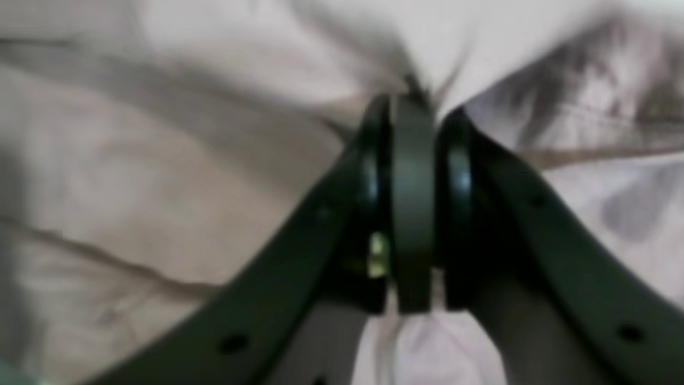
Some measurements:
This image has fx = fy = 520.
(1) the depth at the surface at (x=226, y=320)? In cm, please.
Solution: It's roughly 6.6 centimetres from the lens.
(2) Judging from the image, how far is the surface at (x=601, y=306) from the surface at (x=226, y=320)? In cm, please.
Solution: I'd say 4.5 centimetres.
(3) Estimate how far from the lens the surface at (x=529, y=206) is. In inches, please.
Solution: Depth: 3.1 inches.
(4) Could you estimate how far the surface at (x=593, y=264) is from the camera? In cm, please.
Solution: About 6.6 centimetres.
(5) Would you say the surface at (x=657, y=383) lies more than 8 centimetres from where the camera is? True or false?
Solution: false
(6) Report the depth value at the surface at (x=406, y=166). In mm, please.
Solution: The surface at (x=406, y=166) sits about 91 millimetres away.
